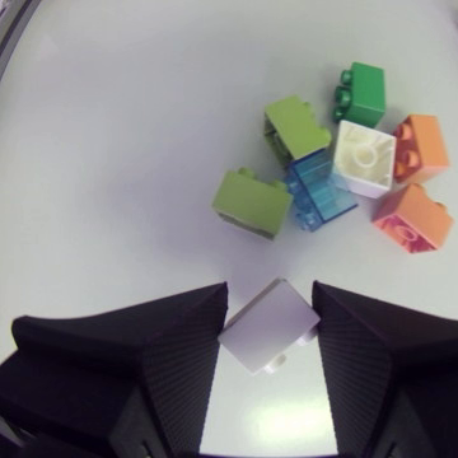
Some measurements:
Would nudging the orange brick at (421, 158) rightward in the camera's view give it more room from the lime-green brick at (252, 202)?

yes

Reading this photo left to right like a line of text, which comes first, the lime-green brick at (252, 202) or the orange brick at (421, 158)?

the lime-green brick

